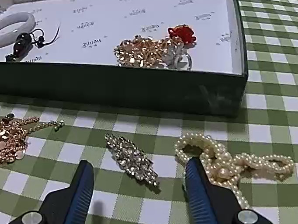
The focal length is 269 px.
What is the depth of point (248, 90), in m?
0.183
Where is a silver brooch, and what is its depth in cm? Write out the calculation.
Location: (132, 158)
Opposite edges: (124, 172), (142, 150)
Span in pixels = √((142 − 124)² + (172 − 150)²) = 28 px
Real span ≈ 1.6 cm
Distance = focal length × real span ÷ span in pixels = 269 × 1.6 ÷ 28 = 15.4 cm
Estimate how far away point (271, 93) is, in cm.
17.9
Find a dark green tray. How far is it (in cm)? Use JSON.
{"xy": [81, 85], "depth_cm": 17.6}
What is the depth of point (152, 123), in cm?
17.2
